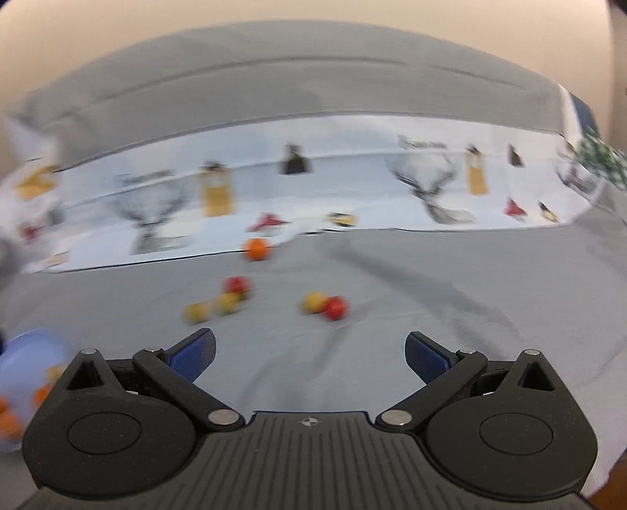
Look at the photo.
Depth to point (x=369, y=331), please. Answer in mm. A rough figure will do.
329
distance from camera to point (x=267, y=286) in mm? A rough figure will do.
403
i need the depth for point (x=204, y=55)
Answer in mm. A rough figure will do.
444
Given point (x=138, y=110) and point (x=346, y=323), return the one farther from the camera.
point (x=138, y=110)
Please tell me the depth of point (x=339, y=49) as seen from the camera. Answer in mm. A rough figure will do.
481
